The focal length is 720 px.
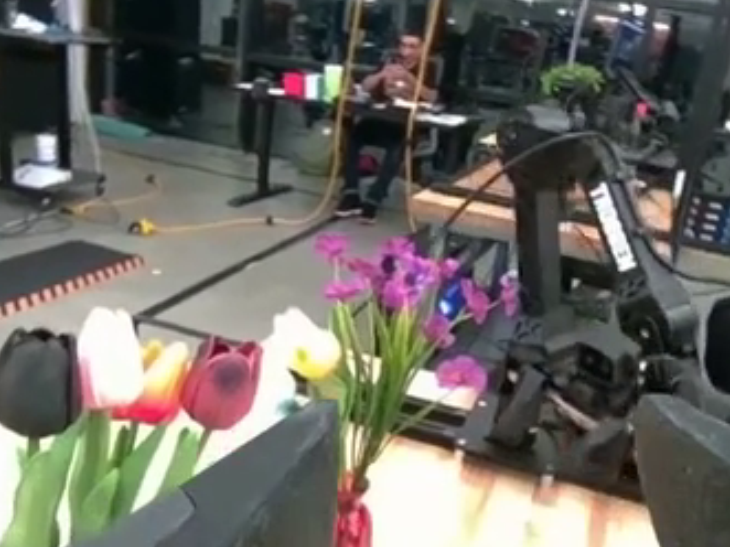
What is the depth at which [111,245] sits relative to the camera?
3.82 m

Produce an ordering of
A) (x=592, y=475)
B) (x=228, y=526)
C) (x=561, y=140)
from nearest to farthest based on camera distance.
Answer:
(x=228, y=526), (x=561, y=140), (x=592, y=475)

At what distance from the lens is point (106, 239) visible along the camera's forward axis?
3921 millimetres

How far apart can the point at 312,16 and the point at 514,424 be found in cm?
468.1

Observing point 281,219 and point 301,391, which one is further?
point 281,219

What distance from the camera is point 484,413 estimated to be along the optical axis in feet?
3.00

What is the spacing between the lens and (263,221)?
4.58 meters

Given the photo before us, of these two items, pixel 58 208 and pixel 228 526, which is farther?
pixel 58 208

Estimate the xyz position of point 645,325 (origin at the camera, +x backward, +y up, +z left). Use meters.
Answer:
(-0.689, -0.052, -0.280)

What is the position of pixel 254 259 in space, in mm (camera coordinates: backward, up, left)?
(-3932, 73, 584)

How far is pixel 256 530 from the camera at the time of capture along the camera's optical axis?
69mm

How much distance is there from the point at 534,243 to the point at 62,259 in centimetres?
322.6

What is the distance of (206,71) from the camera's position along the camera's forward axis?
5.44 m

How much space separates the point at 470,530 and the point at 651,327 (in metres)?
0.28

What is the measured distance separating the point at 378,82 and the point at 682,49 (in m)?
1.88

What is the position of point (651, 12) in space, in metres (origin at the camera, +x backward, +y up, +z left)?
(-4.289, 1.601, -1.760)

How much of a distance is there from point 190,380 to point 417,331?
0.807ft

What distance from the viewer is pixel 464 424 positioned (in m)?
0.89

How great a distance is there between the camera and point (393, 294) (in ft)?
1.84

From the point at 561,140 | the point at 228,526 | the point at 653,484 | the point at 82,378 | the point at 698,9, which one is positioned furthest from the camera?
the point at 698,9

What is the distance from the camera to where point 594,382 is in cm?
67.3

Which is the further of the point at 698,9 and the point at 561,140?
the point at 698,9

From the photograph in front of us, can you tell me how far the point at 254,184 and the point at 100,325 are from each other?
504.7 cm
